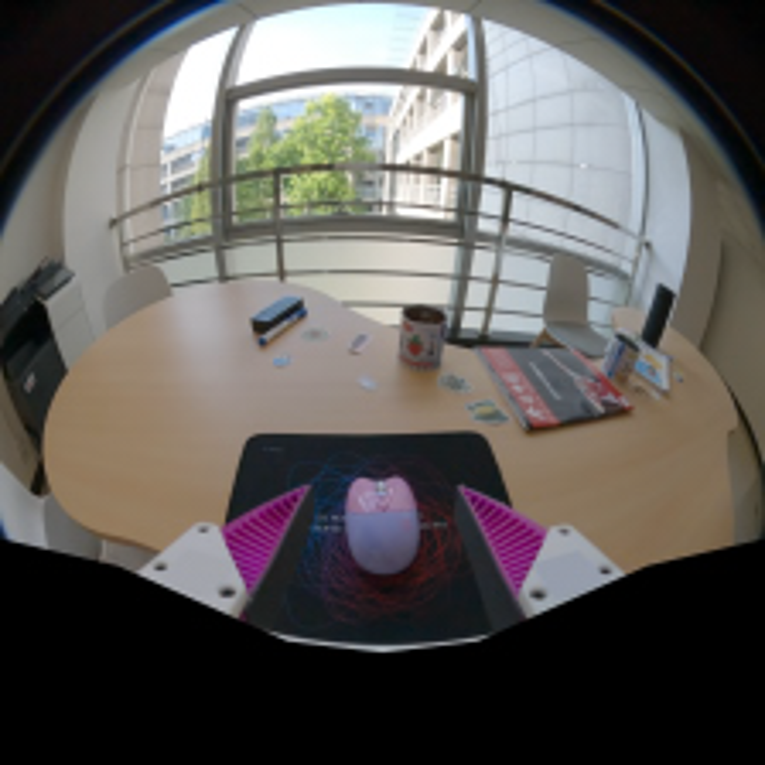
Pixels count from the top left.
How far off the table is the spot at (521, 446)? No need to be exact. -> 0 inches
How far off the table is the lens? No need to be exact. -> 11 inches
